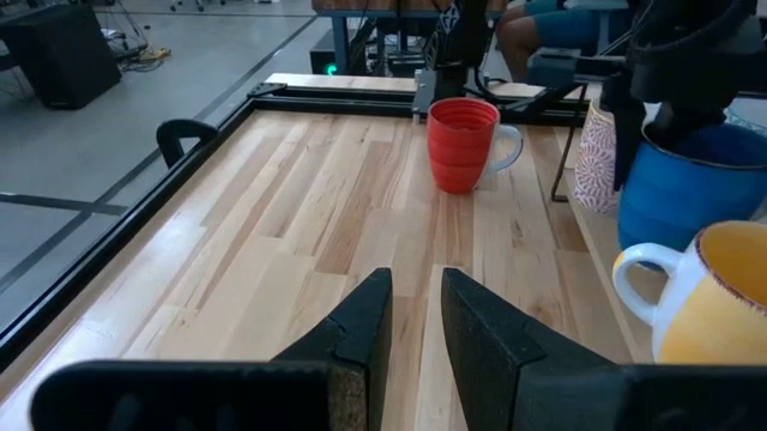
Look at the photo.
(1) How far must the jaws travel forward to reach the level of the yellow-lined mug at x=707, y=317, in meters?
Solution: Only counting the approach direction, the yellow-lined mug at x=707, y=317 is forward of the fingertip plane by 0.09 m.
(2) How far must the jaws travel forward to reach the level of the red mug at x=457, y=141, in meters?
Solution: Only counting the approach direction, the red mug at x=457, y=141 is forward of the fingertip plane by 0.36 m.
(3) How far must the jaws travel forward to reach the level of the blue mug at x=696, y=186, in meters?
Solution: Only counting the approach direction, the blue mug at x=696, y=186 is forward of the fingertip plane by 0.16 m.
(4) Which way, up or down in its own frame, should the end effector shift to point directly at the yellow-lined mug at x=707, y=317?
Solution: For pointing at the yellow-lined mug at x=707, y=317, the required vertical shift in gripper coordinates is down.
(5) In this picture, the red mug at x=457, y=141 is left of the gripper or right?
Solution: To center on the red mug at x=457, y=141, the arm must translate right.
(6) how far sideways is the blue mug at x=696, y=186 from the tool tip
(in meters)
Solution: Taken left-right from the claw, the blue mug at x=696, y=186 is located 0.20 m right.
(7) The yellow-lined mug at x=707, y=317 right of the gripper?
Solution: yes
